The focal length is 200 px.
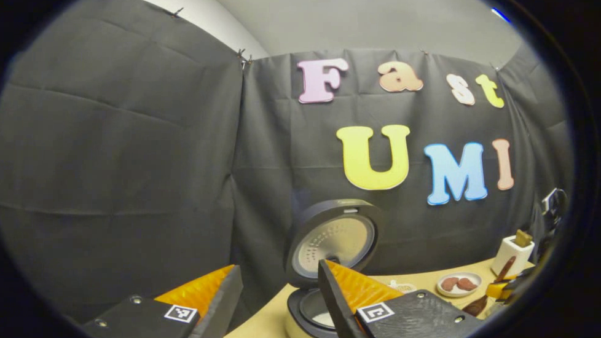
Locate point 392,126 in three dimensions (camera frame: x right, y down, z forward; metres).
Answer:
(0.445, -0.222, 0.842)

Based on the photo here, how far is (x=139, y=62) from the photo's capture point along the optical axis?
1.465ft

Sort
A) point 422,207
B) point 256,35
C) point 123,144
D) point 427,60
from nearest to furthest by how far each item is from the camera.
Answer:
point 123,144 → point 422,207 → point 427,60 → point 256,35

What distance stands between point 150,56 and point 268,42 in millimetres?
2752

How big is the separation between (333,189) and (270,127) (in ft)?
1.65

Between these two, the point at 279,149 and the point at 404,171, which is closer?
the point at 404,171

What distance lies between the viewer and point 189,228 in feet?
2.19

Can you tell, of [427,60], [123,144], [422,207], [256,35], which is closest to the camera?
[123,144]

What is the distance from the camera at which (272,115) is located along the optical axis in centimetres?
104.0

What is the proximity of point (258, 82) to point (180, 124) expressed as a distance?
64.2 cm

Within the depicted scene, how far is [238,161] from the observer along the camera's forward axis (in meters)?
1.00

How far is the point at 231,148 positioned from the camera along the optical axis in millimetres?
997

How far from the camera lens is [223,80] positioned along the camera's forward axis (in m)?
0.98

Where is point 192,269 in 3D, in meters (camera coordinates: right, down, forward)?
(-0.433, 0.483, 0.623)

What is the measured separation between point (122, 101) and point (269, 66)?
95.6 cm

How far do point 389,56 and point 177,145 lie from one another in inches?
50.43

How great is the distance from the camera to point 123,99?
1.368ft

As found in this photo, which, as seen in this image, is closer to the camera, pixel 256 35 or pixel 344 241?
pixel 344 241

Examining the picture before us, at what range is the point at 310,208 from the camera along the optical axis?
0.39 m

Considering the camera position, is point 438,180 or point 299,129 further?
point 299,129

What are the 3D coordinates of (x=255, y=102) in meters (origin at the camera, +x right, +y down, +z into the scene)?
(-0.262, -0.446, 1.079)

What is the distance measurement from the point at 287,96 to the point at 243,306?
1403 mm

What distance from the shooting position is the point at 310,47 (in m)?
2.45
